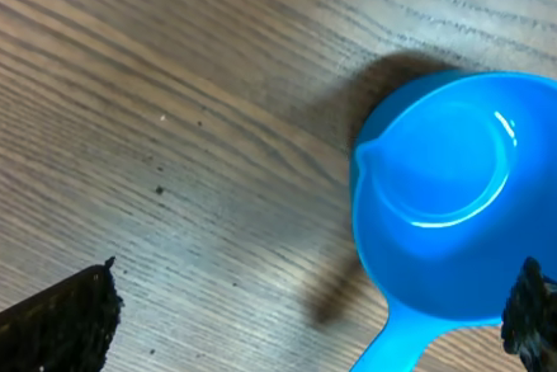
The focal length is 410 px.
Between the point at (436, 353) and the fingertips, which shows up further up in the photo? The fingertips
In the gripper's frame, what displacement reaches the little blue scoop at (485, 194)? 0.072 meters to the right, then 0.025 meters down, then 0.079 meters forward
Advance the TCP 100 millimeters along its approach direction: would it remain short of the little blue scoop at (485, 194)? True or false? False
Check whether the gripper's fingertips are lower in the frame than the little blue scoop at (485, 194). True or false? True
